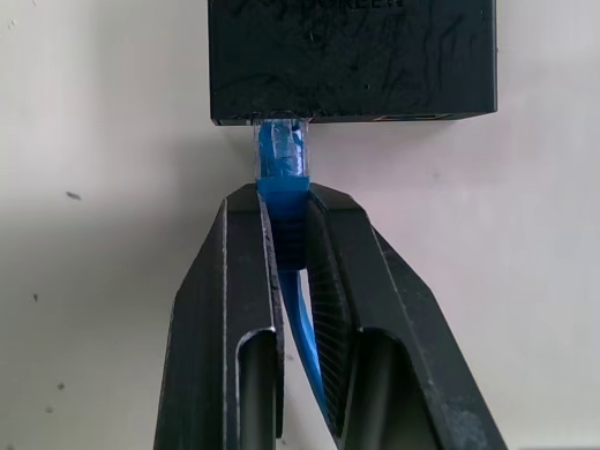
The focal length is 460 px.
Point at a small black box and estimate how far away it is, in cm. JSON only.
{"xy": [352, 2], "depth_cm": 8.2}
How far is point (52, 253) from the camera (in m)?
0.109
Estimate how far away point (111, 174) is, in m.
0.109
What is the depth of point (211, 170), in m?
0.105
